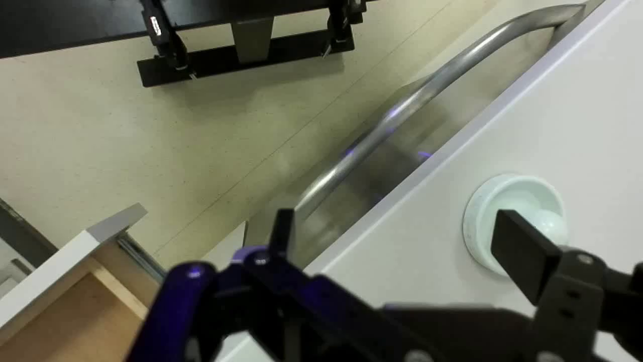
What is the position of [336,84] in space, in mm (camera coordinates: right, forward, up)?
(46, 1273, 340)

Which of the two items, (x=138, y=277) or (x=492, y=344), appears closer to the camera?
(x=492, y=344)

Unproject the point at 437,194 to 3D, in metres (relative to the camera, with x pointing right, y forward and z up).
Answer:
(0.113, 0.365, -0.012)

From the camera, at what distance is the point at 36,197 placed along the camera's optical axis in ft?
3.785

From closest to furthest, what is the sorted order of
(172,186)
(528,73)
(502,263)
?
(502,263), (528,73), (172,186)

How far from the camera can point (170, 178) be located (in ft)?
3.988

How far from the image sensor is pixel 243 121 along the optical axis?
1.234 metres

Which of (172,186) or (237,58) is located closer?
(237,58)

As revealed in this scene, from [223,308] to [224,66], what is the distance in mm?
1077

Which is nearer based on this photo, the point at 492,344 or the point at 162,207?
the point at 492,344

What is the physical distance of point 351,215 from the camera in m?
0.438

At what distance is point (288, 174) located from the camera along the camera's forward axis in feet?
4.196

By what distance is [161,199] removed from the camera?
121.9 cm

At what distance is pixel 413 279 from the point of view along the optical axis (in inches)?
14.43

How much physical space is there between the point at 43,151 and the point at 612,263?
1.407 metres

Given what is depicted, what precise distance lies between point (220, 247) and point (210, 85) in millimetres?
524

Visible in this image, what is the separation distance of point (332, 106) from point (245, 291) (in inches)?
47.51

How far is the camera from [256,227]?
955mm

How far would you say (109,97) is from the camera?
45.46 inches

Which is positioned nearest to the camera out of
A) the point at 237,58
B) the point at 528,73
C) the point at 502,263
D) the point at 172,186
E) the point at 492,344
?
the point at 492,344

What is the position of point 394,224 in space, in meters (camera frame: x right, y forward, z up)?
(0.069, 0.359, -0.041)

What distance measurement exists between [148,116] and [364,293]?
1.067 meters

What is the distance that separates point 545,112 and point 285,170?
967 millimetres
